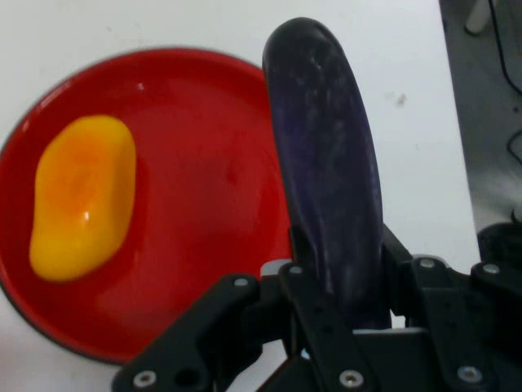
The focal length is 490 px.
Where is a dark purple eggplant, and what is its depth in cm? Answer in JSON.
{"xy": [327, 163], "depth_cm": 17.7}
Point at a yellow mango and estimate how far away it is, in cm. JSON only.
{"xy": [81, 197], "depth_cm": 32.6}
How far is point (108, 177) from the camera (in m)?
0.334
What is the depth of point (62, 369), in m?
0.340
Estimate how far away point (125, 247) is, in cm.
36.6
